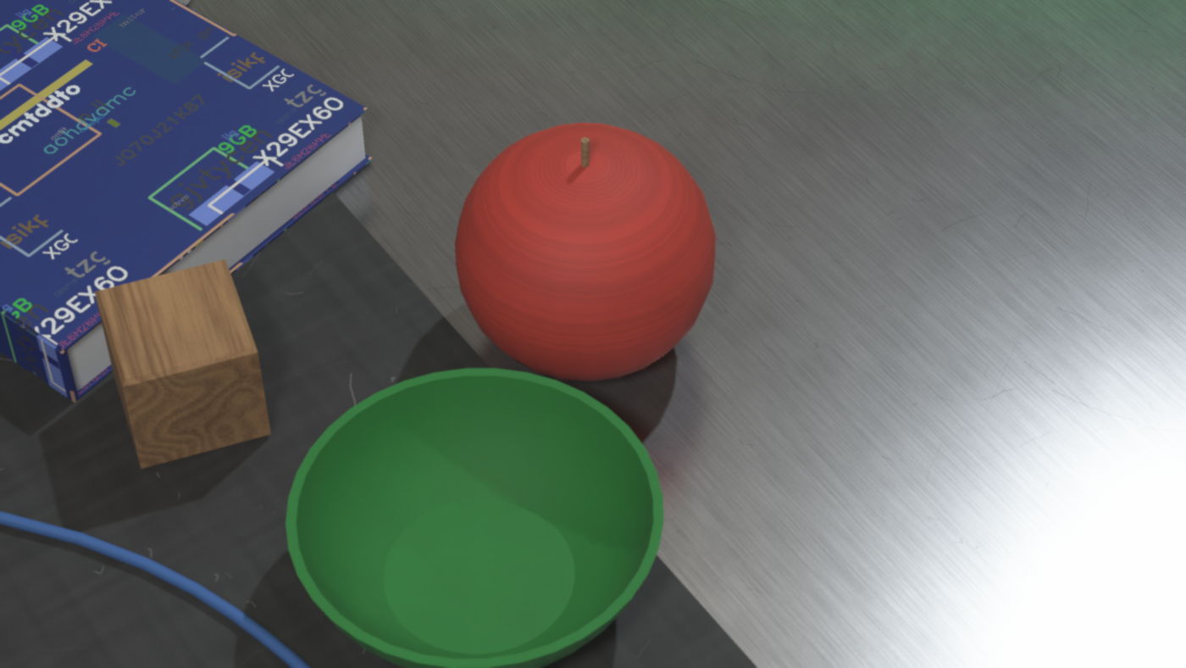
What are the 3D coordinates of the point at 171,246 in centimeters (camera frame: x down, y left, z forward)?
(-2.9, 13.8, 77.0)

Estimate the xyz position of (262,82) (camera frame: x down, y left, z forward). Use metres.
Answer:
(-0.088, 0.116, 0.823)

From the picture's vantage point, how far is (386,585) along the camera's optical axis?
70.4 cm

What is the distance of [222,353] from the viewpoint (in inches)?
28.16

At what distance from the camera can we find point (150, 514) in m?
0.73

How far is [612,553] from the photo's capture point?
0.70m

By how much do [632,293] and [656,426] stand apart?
5.7cm

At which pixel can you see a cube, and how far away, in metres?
(184, 363), 0.713 metres

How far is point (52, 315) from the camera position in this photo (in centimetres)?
74.9

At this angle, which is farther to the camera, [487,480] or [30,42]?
[30,42]

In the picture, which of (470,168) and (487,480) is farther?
(470,168)

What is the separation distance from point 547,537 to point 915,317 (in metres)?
0.15

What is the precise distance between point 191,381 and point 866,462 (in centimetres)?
21.2

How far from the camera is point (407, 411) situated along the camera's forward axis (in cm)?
71.8

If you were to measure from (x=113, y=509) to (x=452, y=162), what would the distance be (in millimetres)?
184

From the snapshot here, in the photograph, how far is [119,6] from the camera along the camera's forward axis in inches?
33.51

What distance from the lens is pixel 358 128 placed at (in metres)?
0.82
